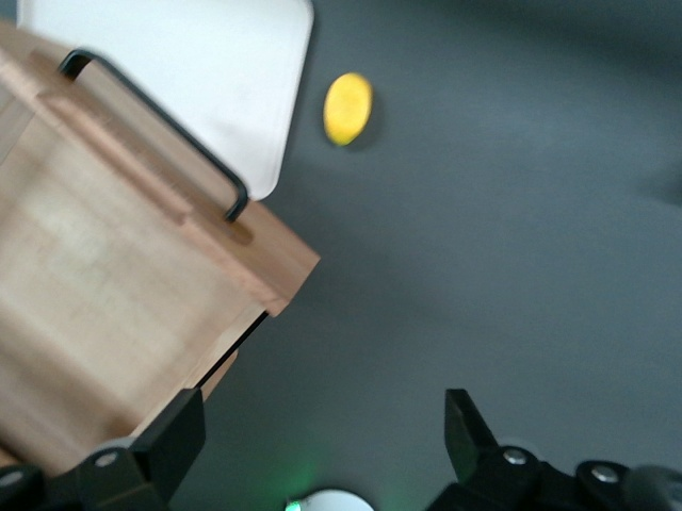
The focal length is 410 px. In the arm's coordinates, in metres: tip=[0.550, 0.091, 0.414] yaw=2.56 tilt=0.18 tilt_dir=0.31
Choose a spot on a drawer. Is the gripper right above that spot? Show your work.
Drawer: at (118, 309)
Where the gripper would land: (373, 212)
Error right in the image: about -0.223 m
Error up in the image: about -0.048 m
Image right, in the arm's axes = (cos(yaw), sin(yaw)) = (cos(2.56), sin(2.56)) = (-0.836, 0.549)
Image up, in the arm's axes = (-sin(yaw), cos(yaw)) = (-0.549, -0.836)
Move = error right * image right + error up * image up = -0.223 * (-0.836, 0.549) + (-0.048) * (-0.549, -0.836) = (0.213, -0.082) m
Target = tip + move = (0.550, 0.091) + (0.213, -0.082) = (0.763, 0.009) m
Distance to move = sqrt(0.213^2 + (-0.082)^2) = 0.228 m
Lined up (within 0.02 m)? 0.228 >= 0.02, so no
